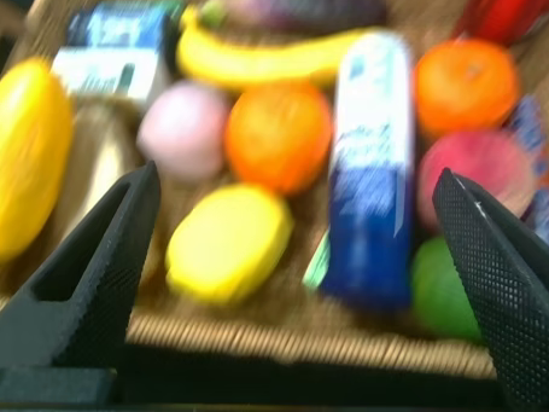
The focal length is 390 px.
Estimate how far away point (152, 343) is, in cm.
26.1
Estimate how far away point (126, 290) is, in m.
0.099
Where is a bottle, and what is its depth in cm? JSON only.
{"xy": [364, 279], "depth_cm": 20.3}
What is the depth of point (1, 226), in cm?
21.7
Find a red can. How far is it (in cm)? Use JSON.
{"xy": [513, 1], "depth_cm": 26.6}
